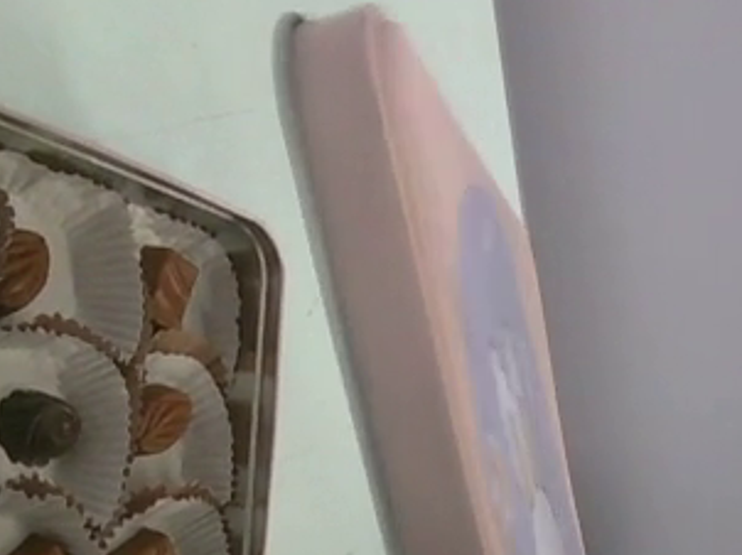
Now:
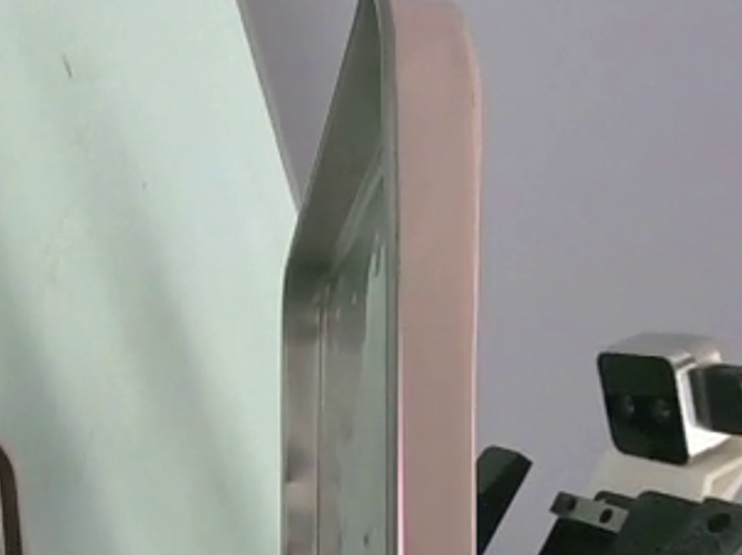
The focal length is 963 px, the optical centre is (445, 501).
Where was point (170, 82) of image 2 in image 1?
[425, 8]
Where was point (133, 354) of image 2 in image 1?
hidden
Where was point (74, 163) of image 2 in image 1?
hidden
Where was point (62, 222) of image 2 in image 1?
hidden
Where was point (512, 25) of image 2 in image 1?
out of view
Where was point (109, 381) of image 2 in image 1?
hidden
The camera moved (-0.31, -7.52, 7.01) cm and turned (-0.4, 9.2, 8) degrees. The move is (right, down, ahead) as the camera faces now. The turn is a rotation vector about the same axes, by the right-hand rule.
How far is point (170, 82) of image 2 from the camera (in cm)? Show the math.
Match in image 1: (425, 8)
Lens distortion: small
With the camera's turn undone = (425, 8) rotated by (0.4, -9.2, -8) degrees = (197, 7)
Parallax in y = 7 - 82 = -75 px
Pixels from centre = 7 - 501 = -494 px
Depth = (focal length · move down - pixels from centre · move ahead) / parallax = (963 · (-7.52) - (-494) · 7.01) / (-75) = (-7241.76 - (-3462.94)) / (-75) = -3778.82 / (-75) = 50.4 cm
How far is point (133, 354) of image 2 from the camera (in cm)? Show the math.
Match in image 1: hidden, so can't triangulate
Estimated depth ≈ 45.7 cm
